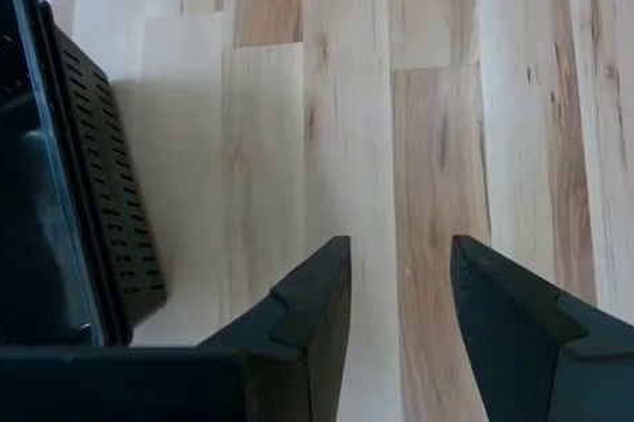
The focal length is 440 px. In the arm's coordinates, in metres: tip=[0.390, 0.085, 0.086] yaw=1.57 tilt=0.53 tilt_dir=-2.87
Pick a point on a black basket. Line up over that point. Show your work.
Black basket: pixel (44, 272)
Going straight down, the gripper lands at: (421, 255)
Offset right in the image ~ -0.187 m
Offset up in the image ~ -0.008 m
Image right, in the arm's axes = (cos(yaw), sin(yaw)) = (cos(1.57), sin(1.57)) = (0.001, 1.000)
Image up, in the arm's axes = (-sin(yaw), cos(yaw)) = (-1.000, 0.001)
Move = offset right * image right + offset up * image up = -0.187 * (0.001, 1.000) + (-0.008) * (-1.000, 0.001) = (0.008, -0.187) m
Goal = tip + move = (0.390, 0.085) + (0.008, -0.187) = (0.398, -0.102) m
Length of the move = sqrt(0.008**2 + (-0.187)**2) = 0.187 m
Lined up before moving (within 0.02 m)? 0.187 >= 0.02, so no
